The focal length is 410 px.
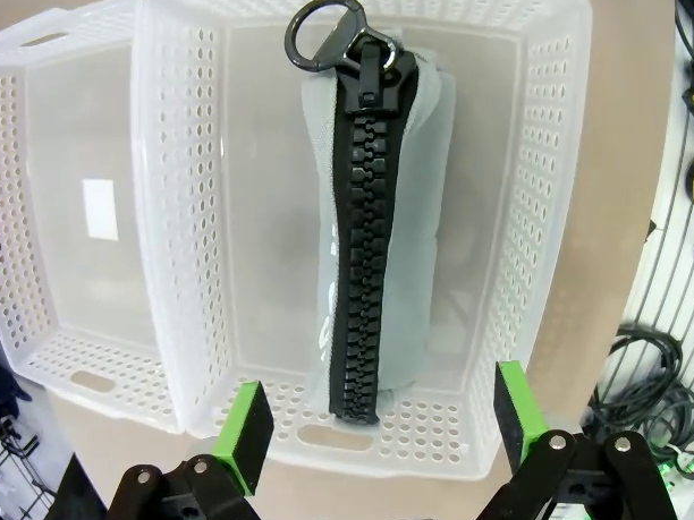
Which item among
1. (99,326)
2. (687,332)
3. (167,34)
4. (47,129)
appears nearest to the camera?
(167,34)

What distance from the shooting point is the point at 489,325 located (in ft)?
0.874

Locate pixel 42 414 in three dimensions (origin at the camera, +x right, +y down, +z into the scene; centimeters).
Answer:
(-202.5, 101.1, 206.2)

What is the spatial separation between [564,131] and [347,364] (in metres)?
0.149

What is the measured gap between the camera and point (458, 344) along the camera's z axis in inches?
11.32

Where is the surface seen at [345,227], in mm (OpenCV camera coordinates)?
(-1, -13, 166)

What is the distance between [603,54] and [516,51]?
0.202 feet

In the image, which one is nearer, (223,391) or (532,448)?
(532,448)

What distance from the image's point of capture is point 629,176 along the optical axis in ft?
0.739

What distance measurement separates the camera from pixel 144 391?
0.296 meters

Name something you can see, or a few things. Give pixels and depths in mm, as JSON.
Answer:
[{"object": "baskets", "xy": [541, 215], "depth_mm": 191}]

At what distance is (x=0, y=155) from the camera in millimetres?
258

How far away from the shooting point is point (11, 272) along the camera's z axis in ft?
0.949

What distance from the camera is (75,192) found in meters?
0.292

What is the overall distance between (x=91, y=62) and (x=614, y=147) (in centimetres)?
37.7

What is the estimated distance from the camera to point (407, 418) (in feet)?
0.936

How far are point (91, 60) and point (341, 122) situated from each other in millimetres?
233

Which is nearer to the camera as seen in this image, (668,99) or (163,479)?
(163,479)
